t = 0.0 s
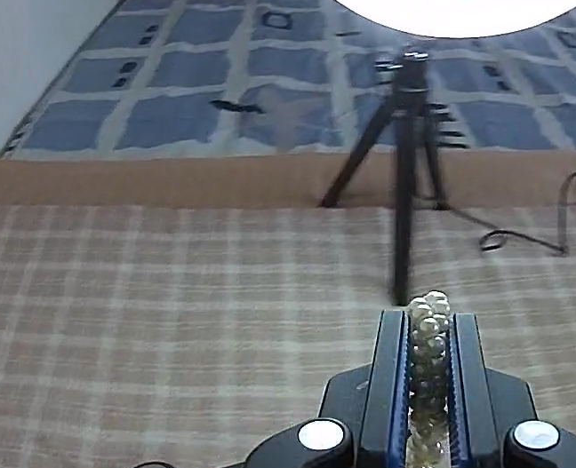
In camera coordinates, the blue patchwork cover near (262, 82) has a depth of 29 in.
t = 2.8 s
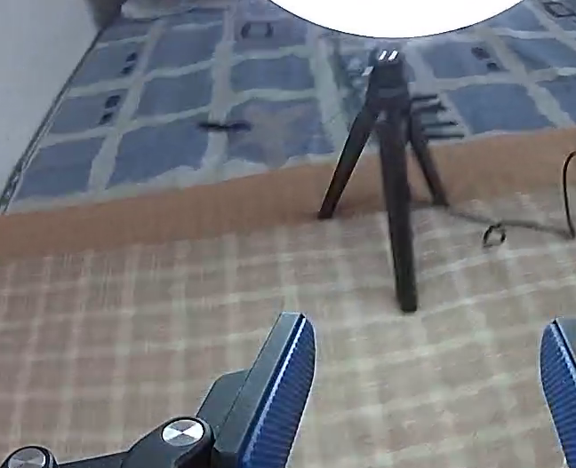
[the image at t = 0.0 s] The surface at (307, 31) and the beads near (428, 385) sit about 34 in from each other.
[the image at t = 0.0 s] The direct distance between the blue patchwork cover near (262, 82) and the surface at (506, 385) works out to 27 in.
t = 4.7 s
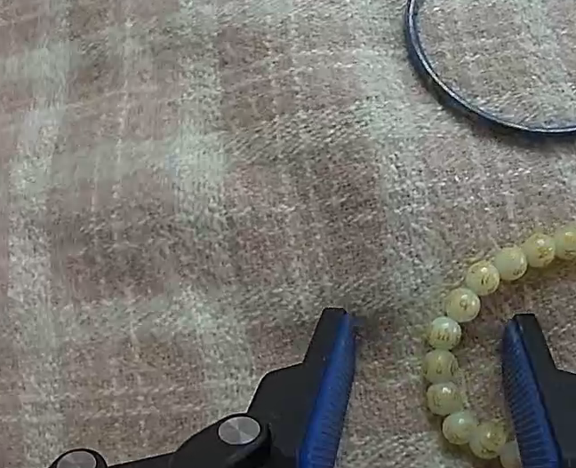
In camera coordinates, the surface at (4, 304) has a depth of 5 in.
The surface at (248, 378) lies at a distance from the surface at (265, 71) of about 3 in.
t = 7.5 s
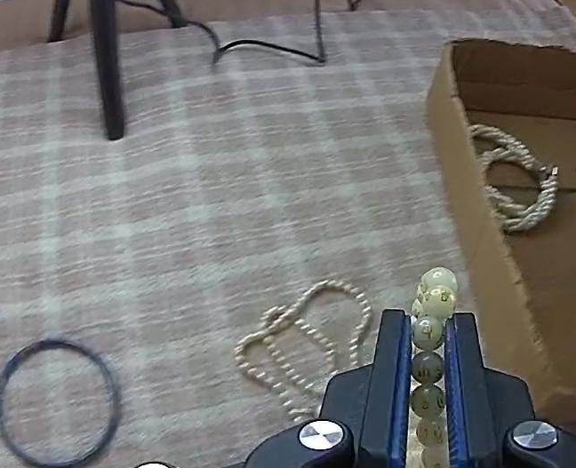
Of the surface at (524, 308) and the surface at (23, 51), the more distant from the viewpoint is the surface at (23, 51).
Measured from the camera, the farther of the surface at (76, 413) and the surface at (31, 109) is the surface at (31, 109).
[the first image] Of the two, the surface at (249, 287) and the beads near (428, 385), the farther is the surface at (249, 287).
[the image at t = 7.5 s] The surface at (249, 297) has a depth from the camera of 12 in.
